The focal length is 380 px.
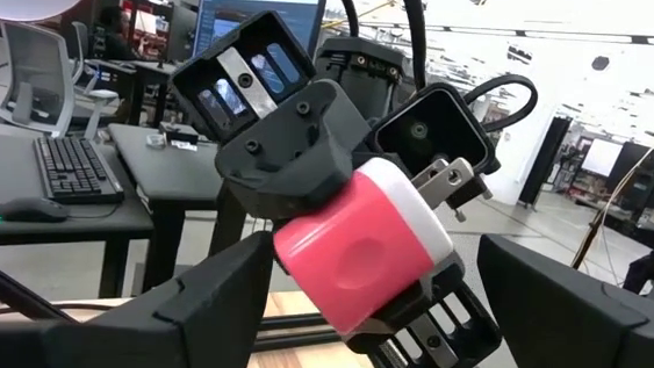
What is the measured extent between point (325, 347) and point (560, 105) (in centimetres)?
519.7

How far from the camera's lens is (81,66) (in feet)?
10.269

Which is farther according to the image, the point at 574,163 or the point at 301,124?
the point at 574,163

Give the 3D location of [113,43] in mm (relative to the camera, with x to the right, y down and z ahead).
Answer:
(-1996, -1315, 3578)

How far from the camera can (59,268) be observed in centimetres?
209.1

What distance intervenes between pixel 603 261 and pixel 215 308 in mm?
4727

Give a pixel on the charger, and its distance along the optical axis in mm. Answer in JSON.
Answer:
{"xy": [359, 252], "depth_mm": 85}

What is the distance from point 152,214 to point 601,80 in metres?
5.271

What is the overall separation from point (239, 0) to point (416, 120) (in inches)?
42.76

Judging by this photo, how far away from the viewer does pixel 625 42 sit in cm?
413.2

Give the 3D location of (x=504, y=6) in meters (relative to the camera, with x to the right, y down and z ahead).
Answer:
(2.430, -2.430, 5.010)

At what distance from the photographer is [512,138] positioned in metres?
5.569

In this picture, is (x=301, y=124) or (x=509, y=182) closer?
(x=301, y=124)

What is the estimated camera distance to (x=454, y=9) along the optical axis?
5.448m

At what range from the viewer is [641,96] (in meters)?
4.105

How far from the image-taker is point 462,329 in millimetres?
177

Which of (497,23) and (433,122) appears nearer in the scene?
(433,122)

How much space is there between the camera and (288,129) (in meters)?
0.151
